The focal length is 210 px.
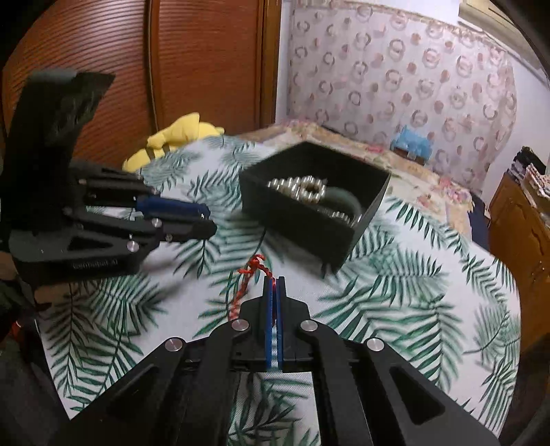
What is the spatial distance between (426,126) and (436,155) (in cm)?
27.5

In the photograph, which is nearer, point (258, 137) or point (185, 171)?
point (185, 171)

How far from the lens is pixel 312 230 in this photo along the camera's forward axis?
184mm

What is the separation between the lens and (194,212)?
0.159 metres

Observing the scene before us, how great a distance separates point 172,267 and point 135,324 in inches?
2.71

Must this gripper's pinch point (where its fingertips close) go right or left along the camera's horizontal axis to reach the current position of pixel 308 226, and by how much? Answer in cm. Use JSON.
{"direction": "right", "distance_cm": 2.9}

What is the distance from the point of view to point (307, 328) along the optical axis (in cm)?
7.7

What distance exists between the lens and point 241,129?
1.226 meters

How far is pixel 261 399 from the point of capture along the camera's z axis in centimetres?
11.2

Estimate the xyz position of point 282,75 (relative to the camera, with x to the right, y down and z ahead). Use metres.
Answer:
(0.095, -1.702, 1.854)

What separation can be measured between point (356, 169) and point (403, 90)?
1863 mm

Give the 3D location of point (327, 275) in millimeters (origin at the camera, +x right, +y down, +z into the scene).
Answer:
(49, 40, 188)

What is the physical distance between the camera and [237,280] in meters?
0.184

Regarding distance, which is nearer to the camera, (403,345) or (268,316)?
(268,316)

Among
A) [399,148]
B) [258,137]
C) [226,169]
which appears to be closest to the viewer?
[226,169]

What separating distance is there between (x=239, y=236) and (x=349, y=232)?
0.373ft

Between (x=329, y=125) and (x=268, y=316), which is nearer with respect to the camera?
(x=268, y=316)

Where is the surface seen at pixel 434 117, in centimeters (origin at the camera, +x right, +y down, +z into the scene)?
(139.7, -99.6, 123.8)

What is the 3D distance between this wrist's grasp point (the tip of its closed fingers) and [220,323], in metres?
0.062

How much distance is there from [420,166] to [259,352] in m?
1.406

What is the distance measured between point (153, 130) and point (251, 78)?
68.2cm

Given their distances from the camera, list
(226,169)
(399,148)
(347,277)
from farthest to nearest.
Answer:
(399,148) → (226,169) → (347,277)

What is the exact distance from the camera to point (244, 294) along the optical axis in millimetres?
173

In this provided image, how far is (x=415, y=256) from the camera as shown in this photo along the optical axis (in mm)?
201

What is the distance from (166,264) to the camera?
192 millimetres

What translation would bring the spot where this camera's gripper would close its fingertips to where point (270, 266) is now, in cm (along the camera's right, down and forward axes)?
(-0.4, -0.4, 6.5)

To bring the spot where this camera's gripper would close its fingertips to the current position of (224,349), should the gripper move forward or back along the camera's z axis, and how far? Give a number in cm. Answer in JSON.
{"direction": "back", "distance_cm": 6.4}
